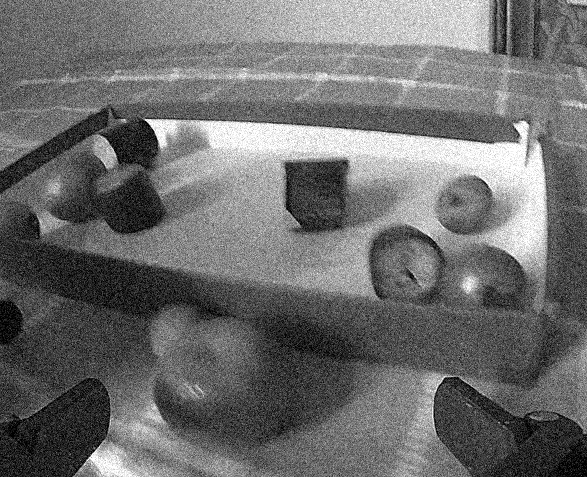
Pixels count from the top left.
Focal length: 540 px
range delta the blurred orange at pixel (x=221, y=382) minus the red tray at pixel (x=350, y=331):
-0.03 metres
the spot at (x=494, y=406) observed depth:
0.11 metres
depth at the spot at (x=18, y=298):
0.25 metres
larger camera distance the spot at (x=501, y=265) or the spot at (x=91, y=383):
the spot at (x=501, y=265)
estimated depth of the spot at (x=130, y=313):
0.23 metres
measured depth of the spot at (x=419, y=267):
0.21 metres
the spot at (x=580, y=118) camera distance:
0.41 metres
